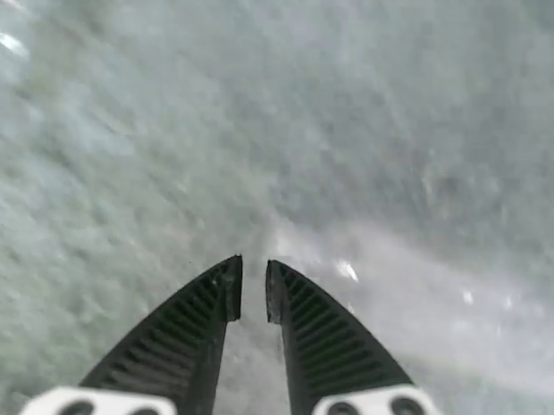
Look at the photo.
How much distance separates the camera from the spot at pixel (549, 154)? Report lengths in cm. Approximately 14.8 centimetres
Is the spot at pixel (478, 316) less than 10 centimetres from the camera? No
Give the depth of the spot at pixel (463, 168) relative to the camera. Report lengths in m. Approximately 0.149 metres
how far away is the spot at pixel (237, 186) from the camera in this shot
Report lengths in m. Approximately 0.148 metres
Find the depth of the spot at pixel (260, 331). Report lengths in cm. Approximately 17.3 centimetres
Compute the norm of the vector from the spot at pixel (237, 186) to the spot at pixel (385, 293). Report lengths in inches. Approximately 3.0 inches
